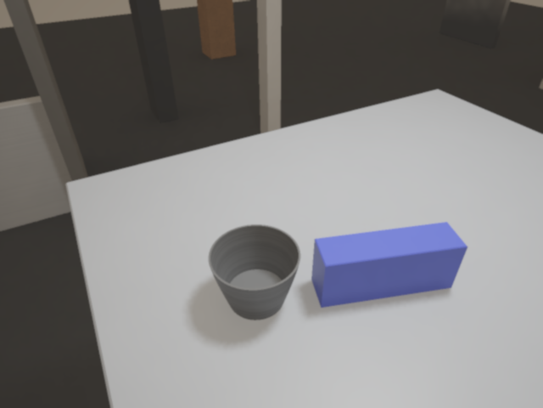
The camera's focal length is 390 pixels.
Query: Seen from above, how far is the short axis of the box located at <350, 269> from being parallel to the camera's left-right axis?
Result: 80°.
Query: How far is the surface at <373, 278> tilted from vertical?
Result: 0°.
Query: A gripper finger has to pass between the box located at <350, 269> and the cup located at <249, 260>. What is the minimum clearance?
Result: 15 mm.
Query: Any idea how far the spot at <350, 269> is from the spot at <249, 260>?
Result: 92 mm.
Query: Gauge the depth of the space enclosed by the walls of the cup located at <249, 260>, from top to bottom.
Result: 43 mm.
